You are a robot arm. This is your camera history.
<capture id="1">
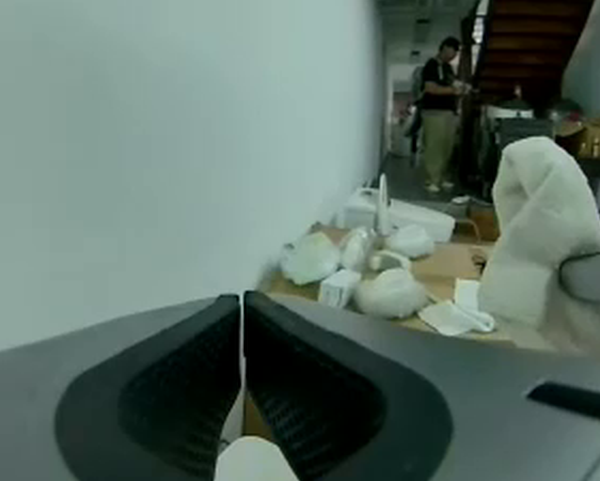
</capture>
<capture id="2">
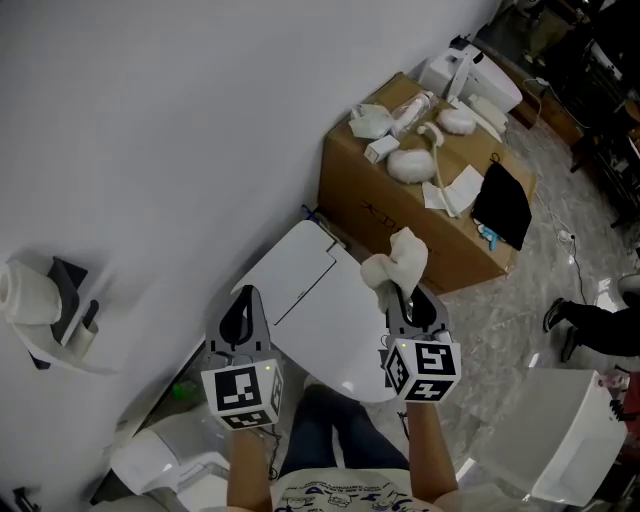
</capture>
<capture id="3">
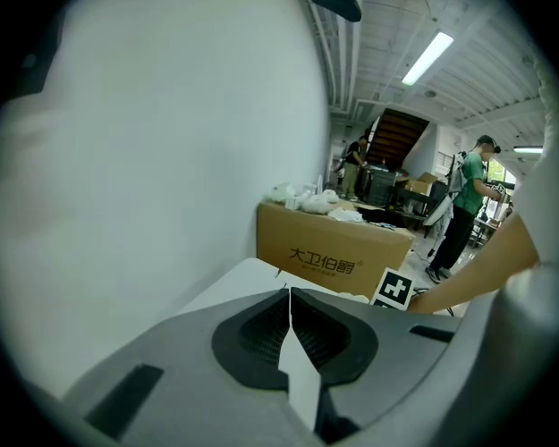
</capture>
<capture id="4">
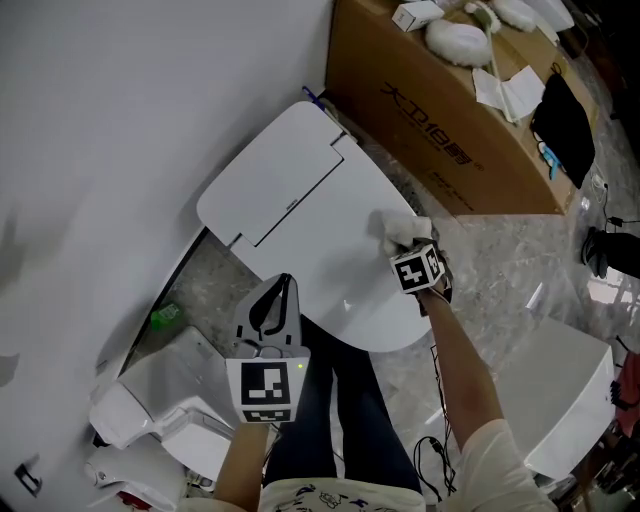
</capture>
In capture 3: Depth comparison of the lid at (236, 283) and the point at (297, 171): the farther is the point at (297, 171).
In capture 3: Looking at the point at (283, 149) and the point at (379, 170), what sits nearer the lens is the point at (283, 149).
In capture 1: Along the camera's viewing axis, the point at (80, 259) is 31 centimeters out.
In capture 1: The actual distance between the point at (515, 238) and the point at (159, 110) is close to 39 centimeters.
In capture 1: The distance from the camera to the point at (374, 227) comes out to 132 centimeters.
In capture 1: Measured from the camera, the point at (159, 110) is 36 centimeters away.
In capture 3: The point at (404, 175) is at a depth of 243 centimeters.
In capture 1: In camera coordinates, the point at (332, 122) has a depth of 133 centimeters.
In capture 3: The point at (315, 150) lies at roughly 187 centimeters from the camera.
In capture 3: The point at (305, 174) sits 157 centimeters from the camera.
